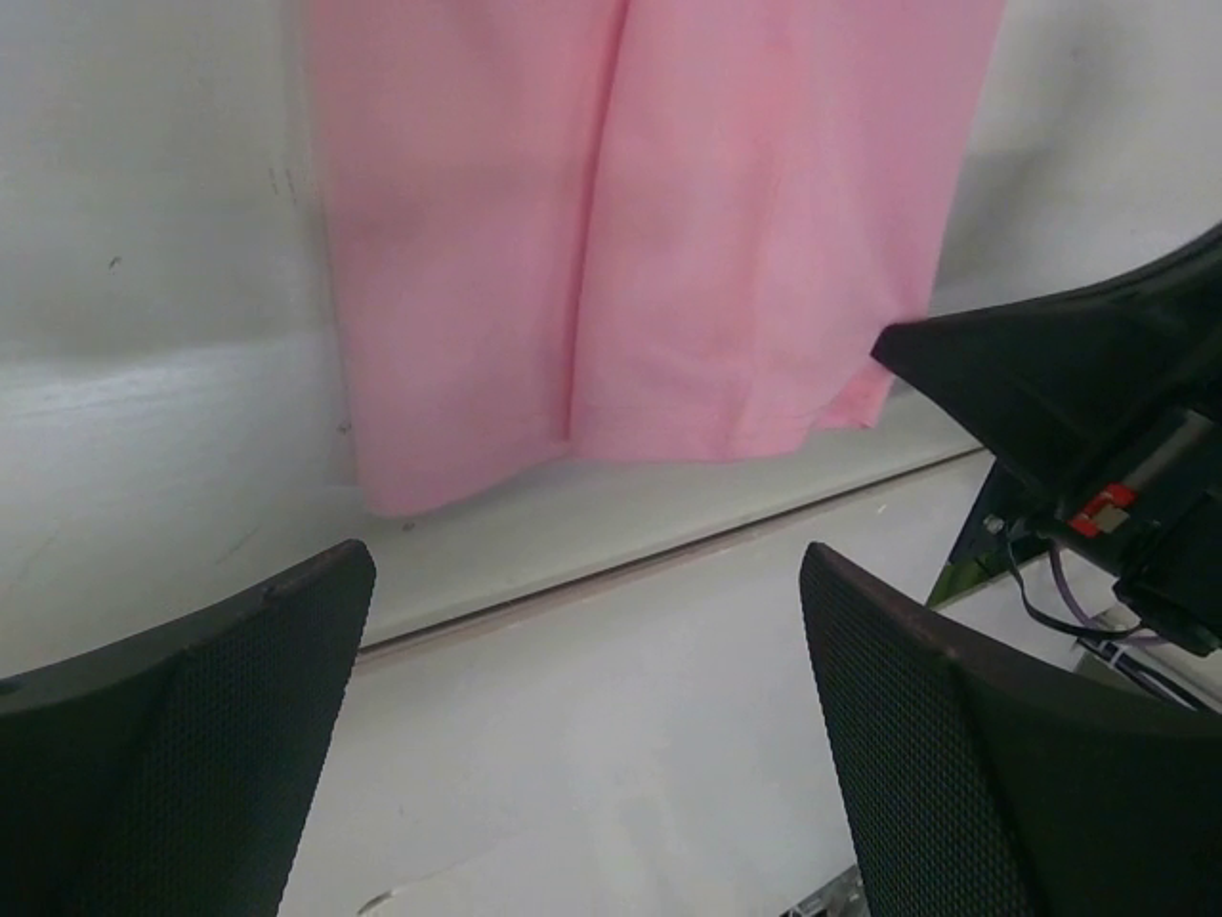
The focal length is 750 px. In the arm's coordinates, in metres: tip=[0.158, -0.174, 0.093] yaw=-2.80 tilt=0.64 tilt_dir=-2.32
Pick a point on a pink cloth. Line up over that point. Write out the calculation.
Pink cloth: pixel (634, 228)
Spot straight below the gripper: (420, 378)
Offset right in the image ≈ 0.067 m
Offset up in the image ≈ 0.033 m
Image right, in the arm's axes = (cos(yaw), sin(yaw)) = (cos(-2.80), sin(-2.80)) = (-0.942, -0.335)
Image up, in the arm's axes = (-sin(yaw), cos(yaw)) = (0.335, -0.942)
Move = offset right × image right + offset up × image up = 0.067 × (-0.942, -0.335) + 0.033 × (0.335, -0.942) = (-0.052, -0.054) m
Goal = tip + move = (0.158, -0.174) + (-0.052, -0.054) = (0.106, -0.228) m
Length of the move = √((-0.052)² + (-0.054)²) = 0.075 m
Lined up already (within 0.02 m)? 0.075 ≥ 0.02, so no
